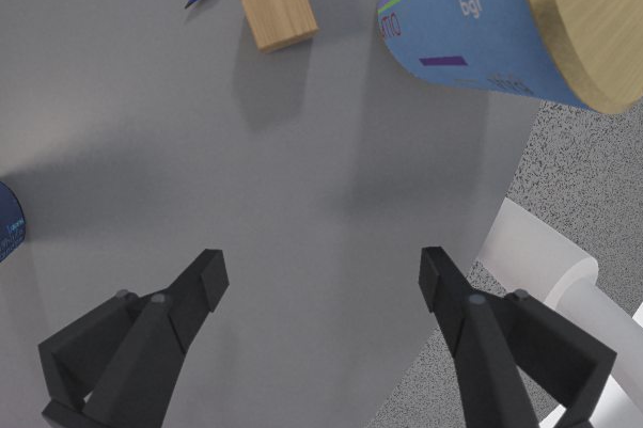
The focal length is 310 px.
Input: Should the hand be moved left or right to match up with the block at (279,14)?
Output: Looks like left.
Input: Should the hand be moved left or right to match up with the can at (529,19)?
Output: Looks like right.
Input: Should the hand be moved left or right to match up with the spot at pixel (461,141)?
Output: Looks like right.
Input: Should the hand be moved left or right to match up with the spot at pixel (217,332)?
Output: Looks like left.
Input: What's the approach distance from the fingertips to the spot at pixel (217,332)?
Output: The spot at pixel (217,332) is 0.051 metres ahead.
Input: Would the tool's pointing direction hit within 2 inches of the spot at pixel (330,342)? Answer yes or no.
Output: No.
